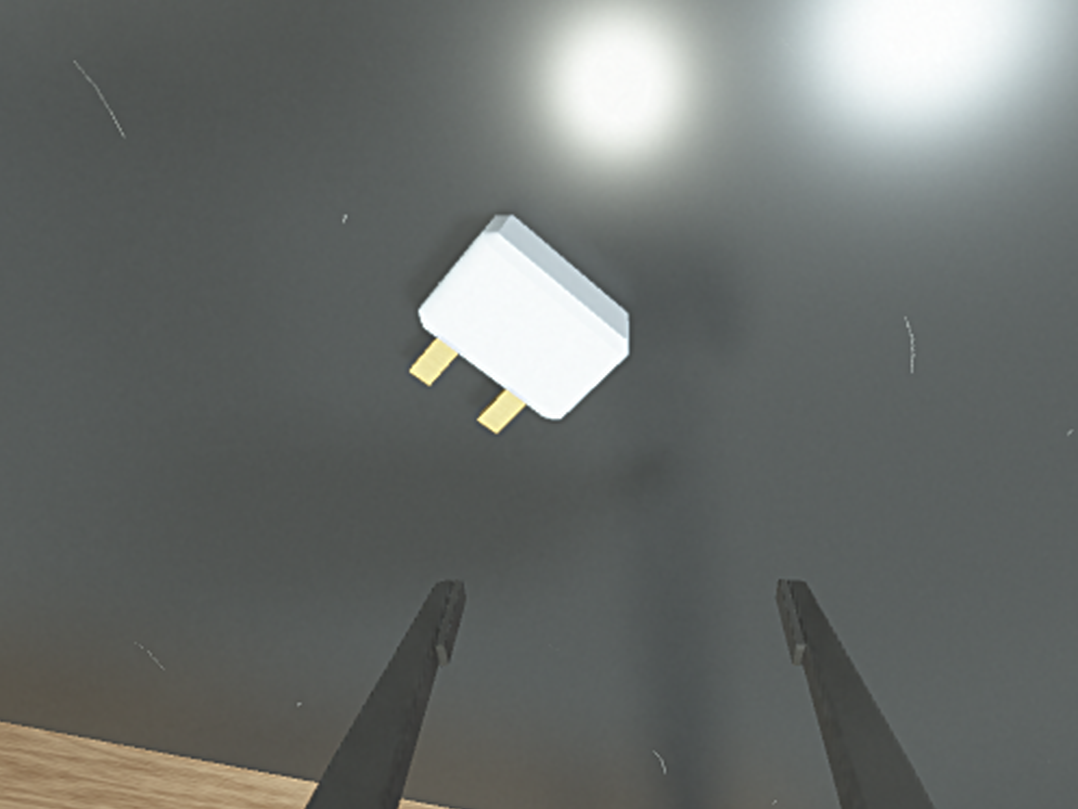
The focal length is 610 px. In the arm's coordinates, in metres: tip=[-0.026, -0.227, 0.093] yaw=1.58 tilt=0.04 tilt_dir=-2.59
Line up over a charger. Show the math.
Charger: pixel (523, 324)
Going straight down, the gripper lands at: (625, 440)
Error right in the image ~ -0.023 m
Error up in the image ~ 0.048 m
Image right, in the arm's axes = (cos(yaw), sin(yaw)) = (cos(1.58), sin(1.58)) = (-0.009, 1.000)
Image up, in the arm's axes = (-sin(yaw), cos(yaw)) = (-1.000, -0.009)
Move = error right * image right + error up * image up = -0.023 * (-0.009, 1.000) + 0.048 * (-1.000, -0.009) = (-0.048, -0.023) m
Goal = tip + move = (-0.026, -0.227) + (-0.048, -0.023) = (-0.074, -0.250) m
Distance to move = sqrt((-0.048)**2 + (-0.023)**2) = 0.053 m
Lined up before the move (within 0.02 m)? 0.053 >= 0.02, so no
